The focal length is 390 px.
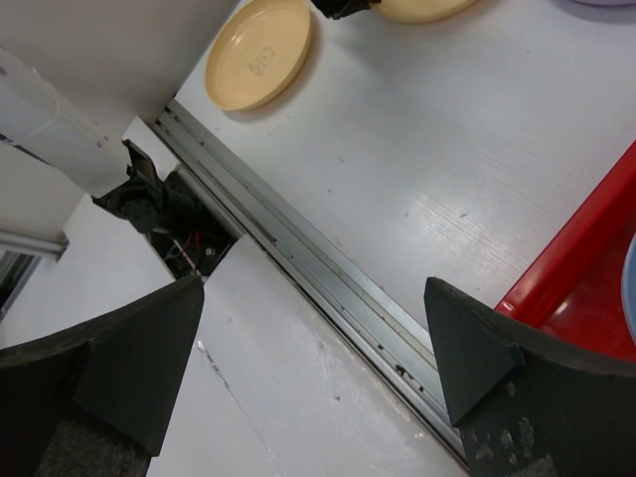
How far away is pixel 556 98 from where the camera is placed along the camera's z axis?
1.186ft

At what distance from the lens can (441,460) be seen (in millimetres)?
331

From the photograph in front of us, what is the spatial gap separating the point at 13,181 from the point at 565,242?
2.656 feet

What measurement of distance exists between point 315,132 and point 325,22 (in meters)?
0.175

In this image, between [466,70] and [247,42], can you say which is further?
[247,42]

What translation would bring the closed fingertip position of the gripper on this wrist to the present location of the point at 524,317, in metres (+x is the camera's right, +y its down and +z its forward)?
(0.149, 0.040, 0.131)

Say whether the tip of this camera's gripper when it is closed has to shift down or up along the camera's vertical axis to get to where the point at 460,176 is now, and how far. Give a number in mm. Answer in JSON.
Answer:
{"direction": "up", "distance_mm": 78}

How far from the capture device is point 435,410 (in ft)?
1.141

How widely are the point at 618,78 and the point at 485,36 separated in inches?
5.42

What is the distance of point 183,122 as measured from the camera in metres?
0.663

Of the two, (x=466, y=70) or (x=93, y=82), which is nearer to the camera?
(x=466, y=70)

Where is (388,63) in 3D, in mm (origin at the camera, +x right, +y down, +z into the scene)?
(74, -209, 471)

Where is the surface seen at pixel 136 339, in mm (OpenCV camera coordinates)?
(-48, 26, 98)

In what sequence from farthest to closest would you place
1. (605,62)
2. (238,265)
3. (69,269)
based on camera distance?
(69,269) > (238,265) > (605,62)

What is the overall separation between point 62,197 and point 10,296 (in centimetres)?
27.0

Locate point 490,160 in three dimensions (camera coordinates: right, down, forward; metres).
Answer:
(0.159, -0.073, 0.378)

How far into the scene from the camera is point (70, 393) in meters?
0.073

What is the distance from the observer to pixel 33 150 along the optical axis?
1.197 feet

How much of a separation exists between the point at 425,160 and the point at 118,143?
339mm

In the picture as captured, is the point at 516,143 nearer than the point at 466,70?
Yes

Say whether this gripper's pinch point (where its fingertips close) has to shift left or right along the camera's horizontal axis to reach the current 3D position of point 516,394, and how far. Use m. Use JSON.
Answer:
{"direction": "right", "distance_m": 0.044}

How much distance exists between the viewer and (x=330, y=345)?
409 mm

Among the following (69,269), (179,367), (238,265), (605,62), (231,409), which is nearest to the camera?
(179,367)

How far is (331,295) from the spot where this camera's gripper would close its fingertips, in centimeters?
28.7

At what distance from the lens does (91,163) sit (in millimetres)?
401

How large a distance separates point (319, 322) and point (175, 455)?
0.848 feet

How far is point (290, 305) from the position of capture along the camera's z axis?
1.465ft
